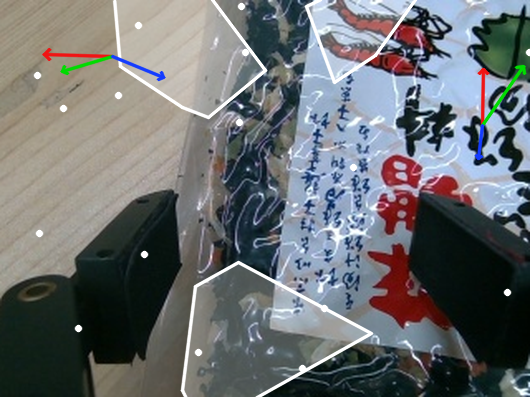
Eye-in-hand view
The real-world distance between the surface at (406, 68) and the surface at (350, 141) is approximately 2.8 centimetres.
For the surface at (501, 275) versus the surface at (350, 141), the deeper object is the surface at (350, 141).
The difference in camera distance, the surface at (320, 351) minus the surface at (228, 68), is -2.5 centimetres.
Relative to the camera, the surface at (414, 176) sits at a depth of 9.4 centimetres.
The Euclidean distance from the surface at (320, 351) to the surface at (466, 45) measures 9.4 centimetres.
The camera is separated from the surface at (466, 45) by 10.3 centimetres.
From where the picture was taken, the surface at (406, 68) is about 10.2 centimetres away.
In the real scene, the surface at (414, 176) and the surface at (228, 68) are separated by 6.4 centimetres, point to point.
